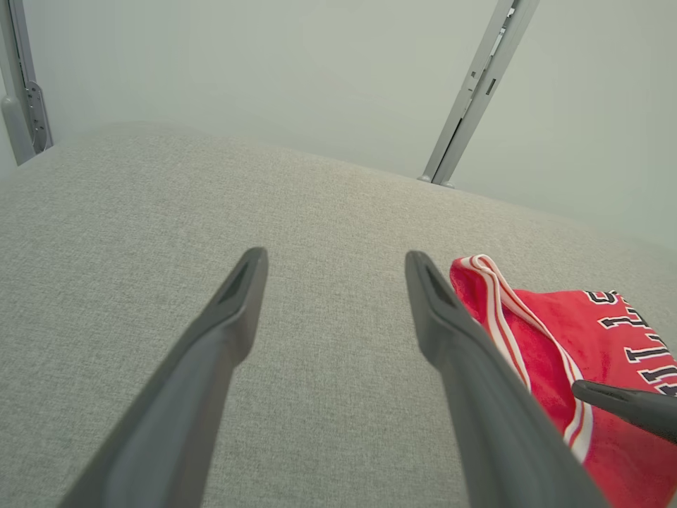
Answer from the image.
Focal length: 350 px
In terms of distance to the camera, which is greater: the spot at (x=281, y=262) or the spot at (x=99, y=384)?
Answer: spot at (x=281, y=262)
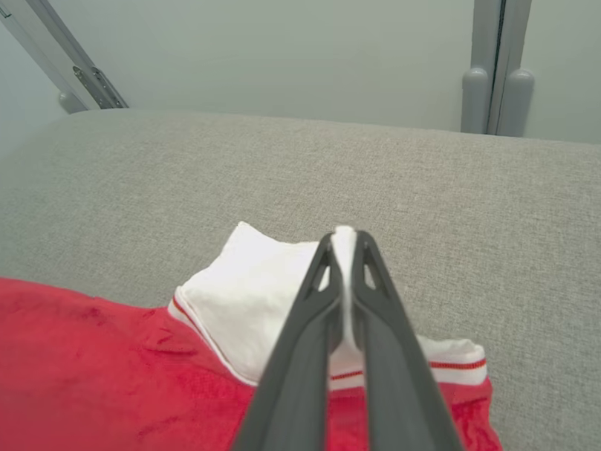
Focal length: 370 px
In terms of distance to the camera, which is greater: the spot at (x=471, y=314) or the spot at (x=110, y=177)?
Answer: spot at (x=110, y=177)
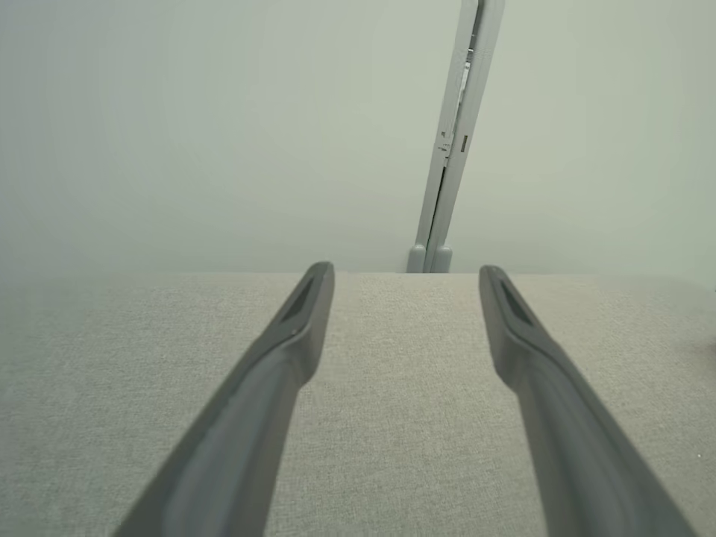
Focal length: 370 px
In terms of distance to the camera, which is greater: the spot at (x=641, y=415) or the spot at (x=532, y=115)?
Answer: spot at (x=532, y=115)
